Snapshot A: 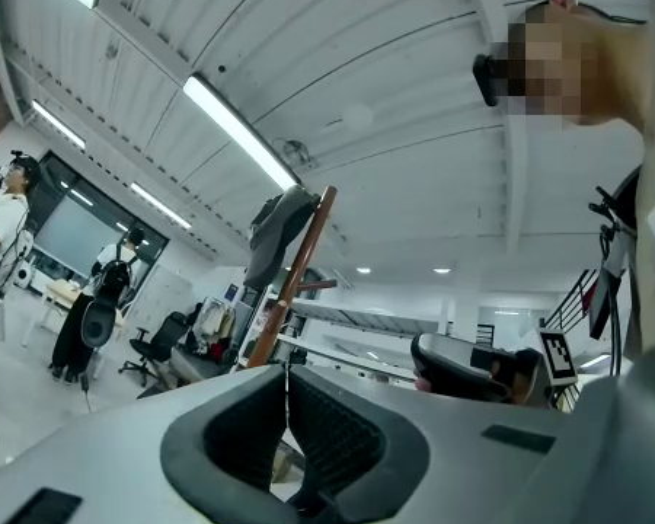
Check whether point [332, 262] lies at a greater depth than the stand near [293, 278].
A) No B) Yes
B

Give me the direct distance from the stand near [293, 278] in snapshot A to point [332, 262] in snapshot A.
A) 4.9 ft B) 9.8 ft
B

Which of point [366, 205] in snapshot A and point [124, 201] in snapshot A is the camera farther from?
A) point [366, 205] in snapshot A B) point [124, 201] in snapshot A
B

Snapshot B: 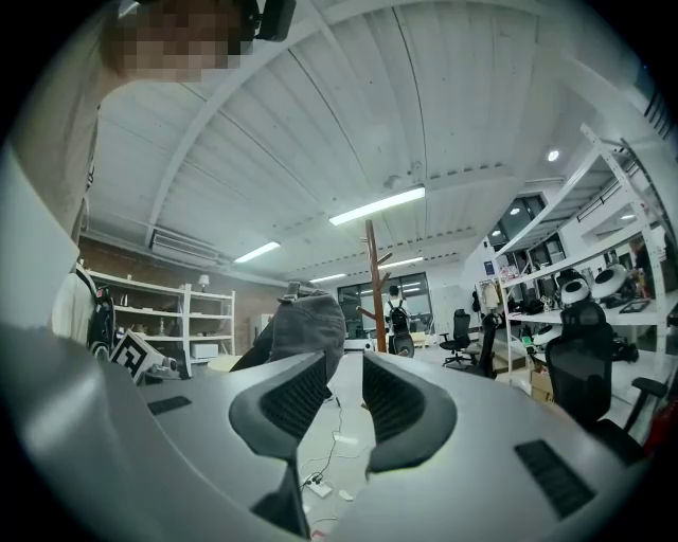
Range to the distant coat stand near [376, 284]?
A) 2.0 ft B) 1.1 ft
A

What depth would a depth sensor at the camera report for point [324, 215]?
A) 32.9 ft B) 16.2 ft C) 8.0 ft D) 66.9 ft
C

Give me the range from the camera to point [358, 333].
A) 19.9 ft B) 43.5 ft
A

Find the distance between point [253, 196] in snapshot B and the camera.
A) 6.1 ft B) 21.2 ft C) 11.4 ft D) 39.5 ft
A

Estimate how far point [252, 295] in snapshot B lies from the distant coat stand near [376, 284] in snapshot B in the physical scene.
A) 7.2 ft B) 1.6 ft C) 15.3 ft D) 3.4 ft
C

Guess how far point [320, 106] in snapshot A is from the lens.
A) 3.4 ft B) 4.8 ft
B

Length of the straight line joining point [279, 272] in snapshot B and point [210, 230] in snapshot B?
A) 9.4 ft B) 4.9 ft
A

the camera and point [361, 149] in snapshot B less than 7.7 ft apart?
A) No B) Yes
B

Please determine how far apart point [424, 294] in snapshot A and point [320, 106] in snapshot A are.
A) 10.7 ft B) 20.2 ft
A

